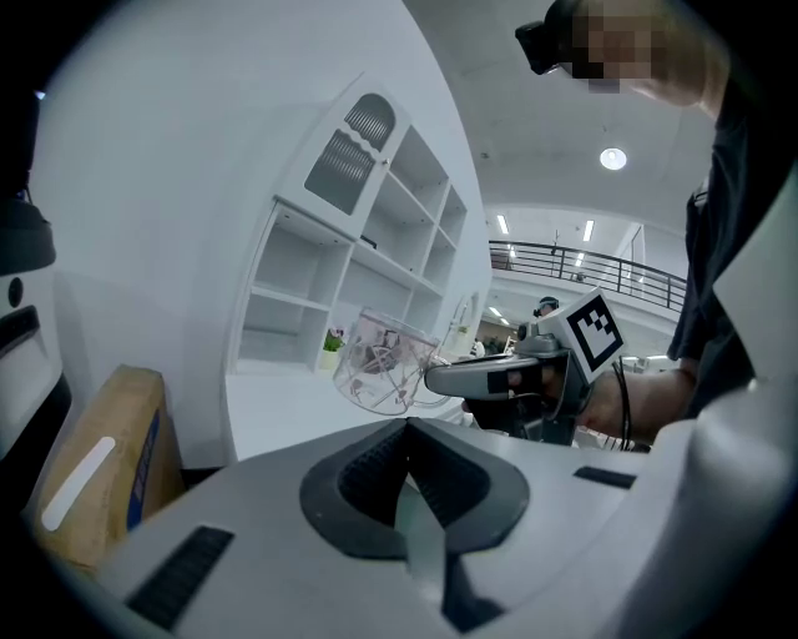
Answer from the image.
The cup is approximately 3.0 inches in width.
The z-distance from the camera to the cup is 6.0 inches.
